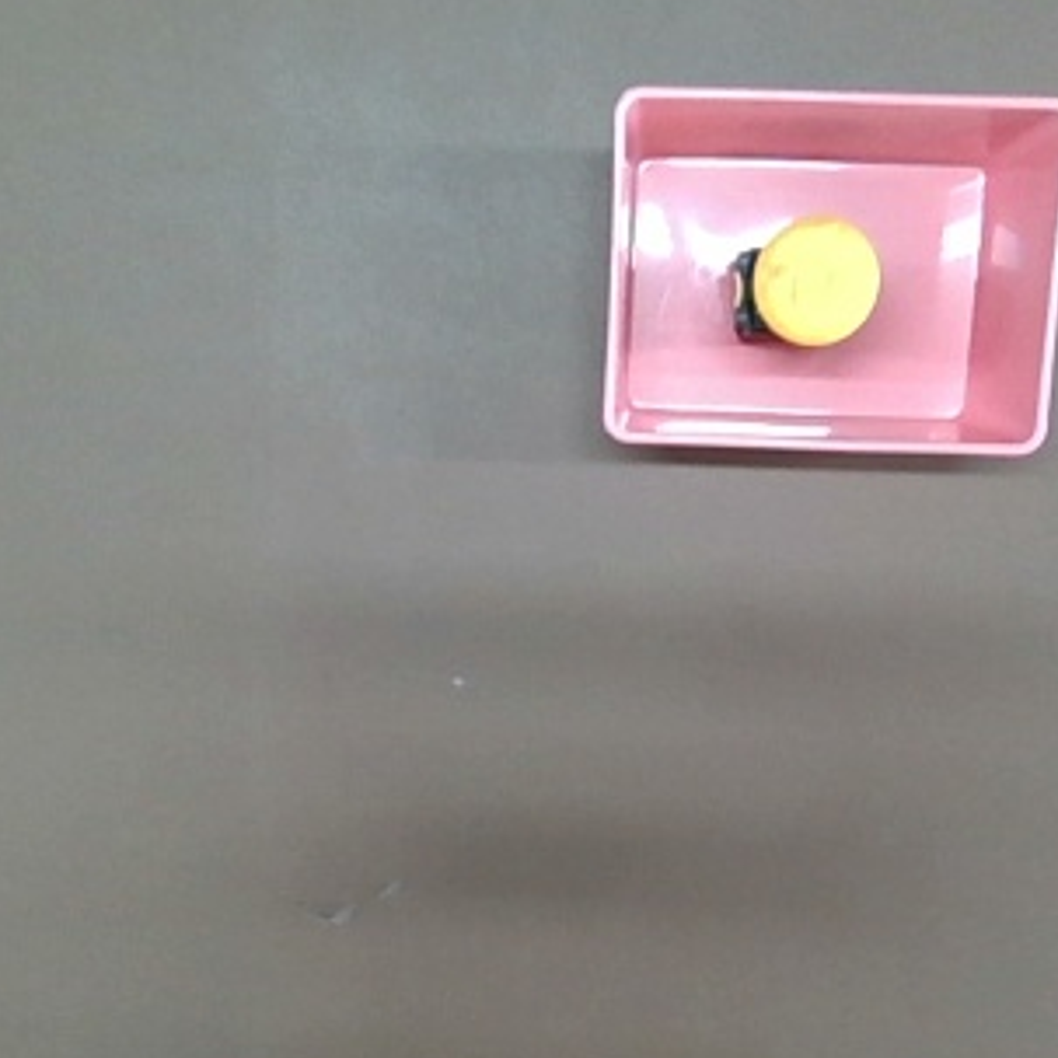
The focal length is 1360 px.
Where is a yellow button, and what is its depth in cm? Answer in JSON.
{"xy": [822, 267], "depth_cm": 41.9}
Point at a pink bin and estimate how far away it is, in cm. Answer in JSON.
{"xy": [954, 179], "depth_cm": 48.8}
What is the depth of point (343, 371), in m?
0.511
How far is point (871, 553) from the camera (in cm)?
52.2
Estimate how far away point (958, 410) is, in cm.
50.7
